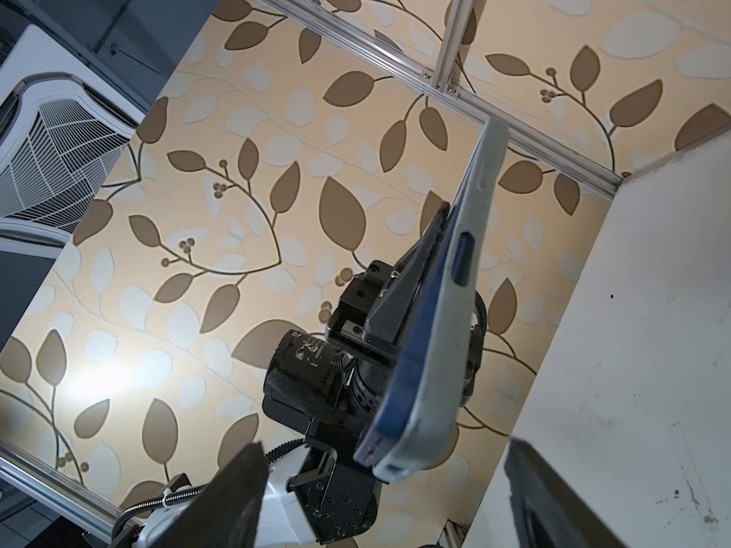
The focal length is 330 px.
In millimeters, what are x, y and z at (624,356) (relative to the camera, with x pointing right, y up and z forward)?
(337, -100, 418)

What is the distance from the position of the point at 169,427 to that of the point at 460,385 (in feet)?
2.471

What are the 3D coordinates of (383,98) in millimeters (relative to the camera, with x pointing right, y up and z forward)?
(41, 353, 716)

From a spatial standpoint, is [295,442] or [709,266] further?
[709,266]

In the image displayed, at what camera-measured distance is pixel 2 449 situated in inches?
25.96

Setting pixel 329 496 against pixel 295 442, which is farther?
pixel 295 442

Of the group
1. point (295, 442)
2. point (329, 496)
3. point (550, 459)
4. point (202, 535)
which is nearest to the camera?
point (202, 535)

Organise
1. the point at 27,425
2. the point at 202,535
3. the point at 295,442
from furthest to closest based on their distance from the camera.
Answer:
1. the point at 27,425
2. the point at 295,442
3. the point at 202,535

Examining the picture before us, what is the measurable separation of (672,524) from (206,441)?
701mm

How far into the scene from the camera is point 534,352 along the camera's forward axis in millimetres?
669

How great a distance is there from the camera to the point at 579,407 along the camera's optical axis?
1.492ft

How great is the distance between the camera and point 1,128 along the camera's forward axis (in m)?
1.392

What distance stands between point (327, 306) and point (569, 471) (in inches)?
18.22

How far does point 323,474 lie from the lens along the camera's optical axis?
0.281 m

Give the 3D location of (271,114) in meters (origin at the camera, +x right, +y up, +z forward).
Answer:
(-0.196, 0.314, 0.712)

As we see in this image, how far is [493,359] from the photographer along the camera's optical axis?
67.0cm

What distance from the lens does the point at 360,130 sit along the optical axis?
0.710 m

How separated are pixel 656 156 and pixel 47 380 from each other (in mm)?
1199

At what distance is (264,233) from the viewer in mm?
694

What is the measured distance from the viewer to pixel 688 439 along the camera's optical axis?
30.1 cm

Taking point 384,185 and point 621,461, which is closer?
point 621,461

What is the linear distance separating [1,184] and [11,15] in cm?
61.1

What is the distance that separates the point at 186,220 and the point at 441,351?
72.8 cm
